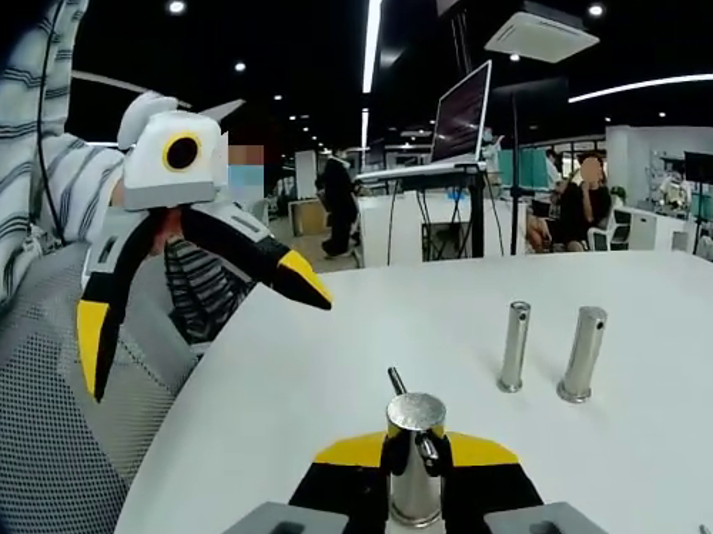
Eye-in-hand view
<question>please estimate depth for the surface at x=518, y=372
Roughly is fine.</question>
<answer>17 cm</answer>
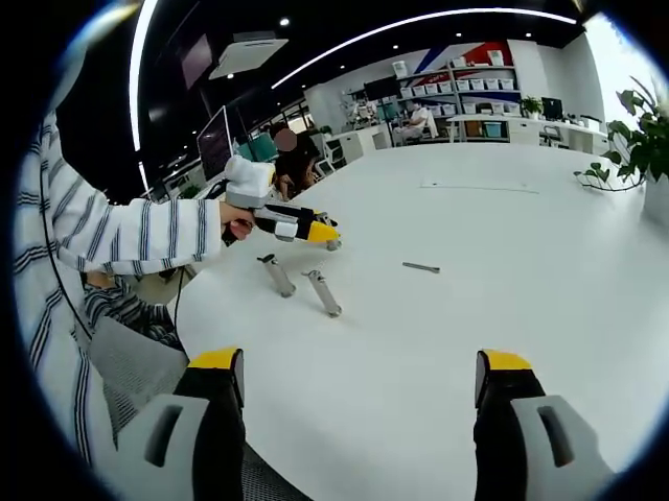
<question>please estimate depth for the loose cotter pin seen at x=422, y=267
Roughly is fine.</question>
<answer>27 cm</answer>
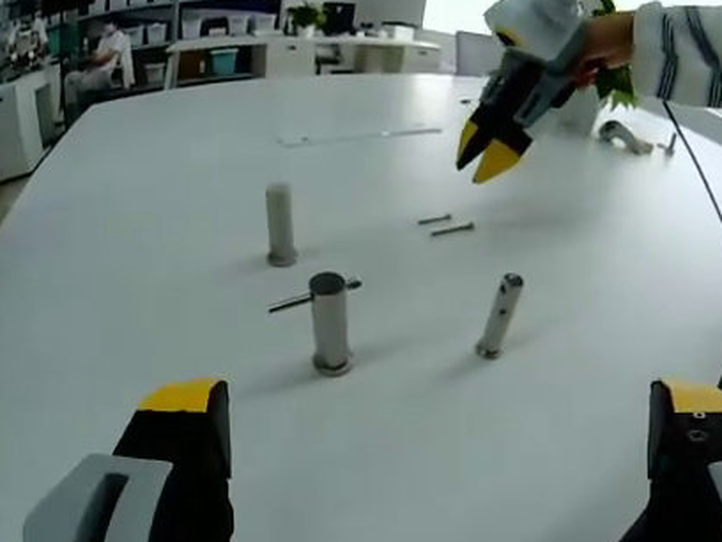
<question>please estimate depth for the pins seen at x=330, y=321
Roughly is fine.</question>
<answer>20 cm</answer>
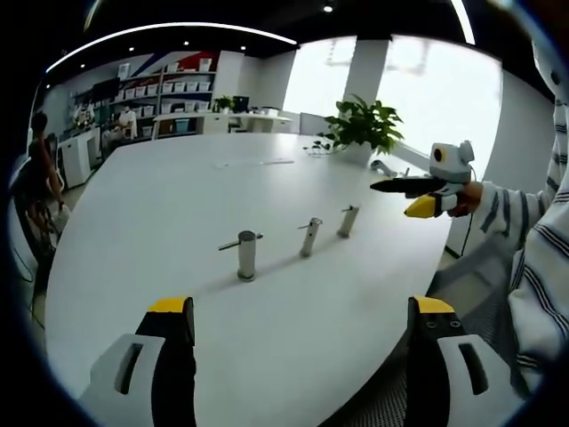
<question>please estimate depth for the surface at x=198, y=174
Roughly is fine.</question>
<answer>45 cm</answer>
